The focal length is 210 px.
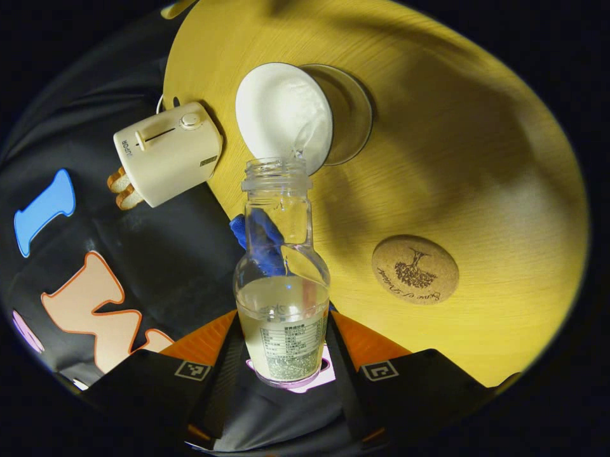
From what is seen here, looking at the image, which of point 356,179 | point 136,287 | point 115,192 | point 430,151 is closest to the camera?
point 430,151

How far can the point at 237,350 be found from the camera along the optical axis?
9.4cm

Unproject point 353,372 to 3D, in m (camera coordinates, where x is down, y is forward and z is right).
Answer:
(0.069, 0.065, 0.023)

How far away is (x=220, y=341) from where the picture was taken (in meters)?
0.09

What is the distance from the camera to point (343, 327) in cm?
11.0

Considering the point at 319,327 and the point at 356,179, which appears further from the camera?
the point at 356,179

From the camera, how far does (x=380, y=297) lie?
0.823ft

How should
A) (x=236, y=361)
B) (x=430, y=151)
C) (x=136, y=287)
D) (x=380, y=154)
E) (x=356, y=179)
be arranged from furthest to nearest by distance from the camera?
(x=136, y=287), (x=356, y=179), (x=380, y=154), (x=430, y=151), (x=236, y=361)

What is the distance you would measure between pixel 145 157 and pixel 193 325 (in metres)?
0.42

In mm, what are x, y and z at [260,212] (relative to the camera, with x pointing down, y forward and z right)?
(-8, 95, -21)

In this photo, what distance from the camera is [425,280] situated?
17.2 cm

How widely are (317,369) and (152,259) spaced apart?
0.44 meters

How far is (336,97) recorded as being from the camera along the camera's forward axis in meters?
0.12

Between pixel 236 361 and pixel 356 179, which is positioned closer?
pixel 236 361

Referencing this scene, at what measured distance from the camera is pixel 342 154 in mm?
154

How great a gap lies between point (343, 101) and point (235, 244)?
45.2 cm

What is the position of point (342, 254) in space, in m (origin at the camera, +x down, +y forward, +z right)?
(0.037, 0.254, 0.048)

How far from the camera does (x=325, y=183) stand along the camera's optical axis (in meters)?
0.20

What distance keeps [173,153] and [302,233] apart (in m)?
0.25

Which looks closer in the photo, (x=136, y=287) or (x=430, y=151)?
(x=430, y=151)

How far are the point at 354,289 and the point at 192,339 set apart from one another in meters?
0.25

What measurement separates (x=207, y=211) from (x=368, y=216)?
41.9 centimetres

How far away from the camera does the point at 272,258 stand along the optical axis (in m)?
0.10
